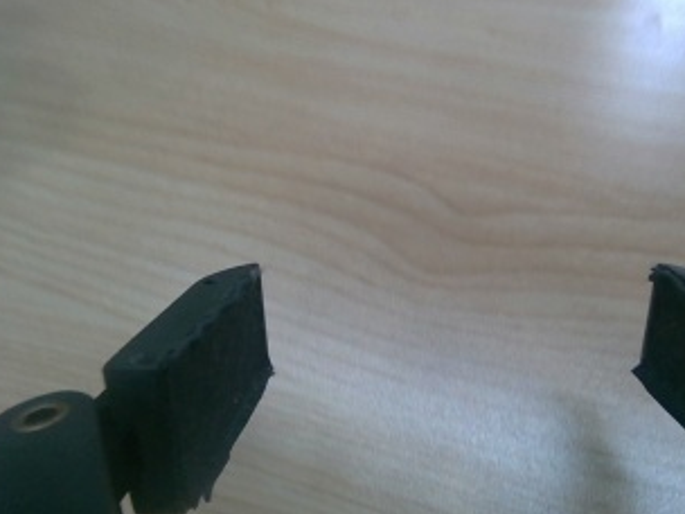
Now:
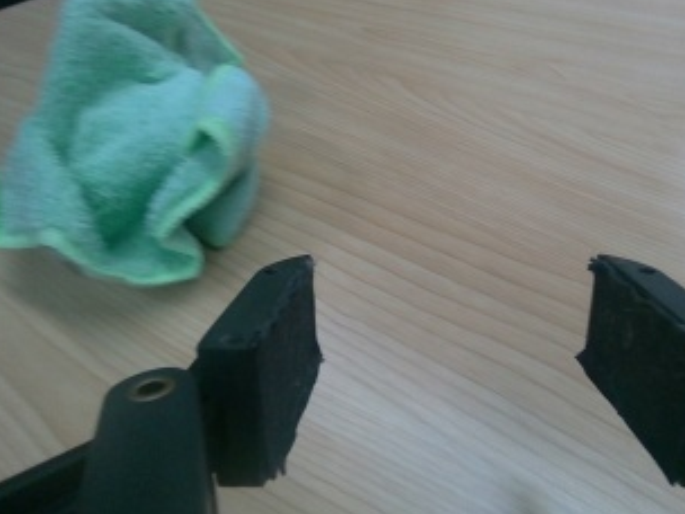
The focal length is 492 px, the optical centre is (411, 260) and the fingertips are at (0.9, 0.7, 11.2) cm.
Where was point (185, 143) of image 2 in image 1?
out of view
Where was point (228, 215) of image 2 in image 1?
out of view
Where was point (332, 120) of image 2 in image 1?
[60, 42]
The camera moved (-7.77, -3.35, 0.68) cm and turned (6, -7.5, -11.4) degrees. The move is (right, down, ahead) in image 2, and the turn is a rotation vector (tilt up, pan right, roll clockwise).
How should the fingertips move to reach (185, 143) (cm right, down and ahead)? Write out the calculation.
Same point in image 1: out of view, so can't triangulate
Depth ≈ 17.9 cm
Right of the camera = (x - centre x) · depth / focal length = (185 - 411) · 17.9 / 492 = -8.2 cm
Down from the camera = (y - centre y) · depth / focal length = (143 - 260) · 17.9 / 492 = -4.3 cm
Offset = (right, down, depth) - fingertips = (-8.2, -4.3, 17.9) - (0.9, 0.7, 11.2) = (-9.1, -5.0, 6.7) cm
Is that point where the fingertips would close? no
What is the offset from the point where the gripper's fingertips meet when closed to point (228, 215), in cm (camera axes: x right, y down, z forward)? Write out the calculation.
Same point in image 1: out of view, so can't triangulate
Depth ≈ 20.5 cm
Right of the camera = (x - centre x) · depth / focal length = (228 - 411) · 20.5 / 492 = -7.6 cm
Down from the camera = (y - centre y) · depth / focal length = (215 - 260) · 20.5 / 492 = -1.9 cm
Offset = (right, down, depth) - fingertips = (-7.6, -1.9, 20.5) - (0.9, 0.7, 11.2) = (-8.5, -2.6, 9.3) cm
Is that point where the fingertips would close? no
